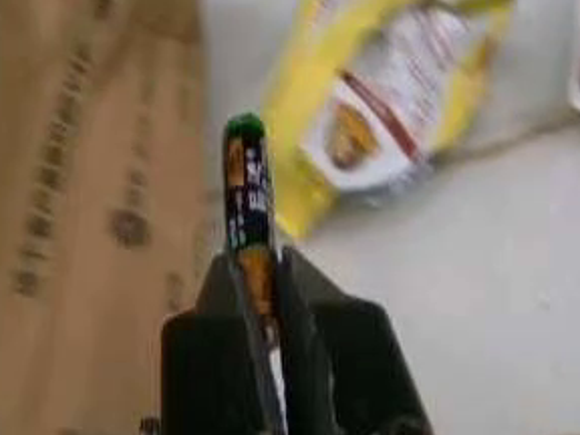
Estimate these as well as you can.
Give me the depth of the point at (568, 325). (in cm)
18.3 cm
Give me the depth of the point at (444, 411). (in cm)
17.2 cm
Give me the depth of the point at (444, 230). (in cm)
20.9 cm
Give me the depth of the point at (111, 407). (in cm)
15.3 cm
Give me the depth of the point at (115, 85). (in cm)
22.9 cm
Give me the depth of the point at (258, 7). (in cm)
30.3 cm
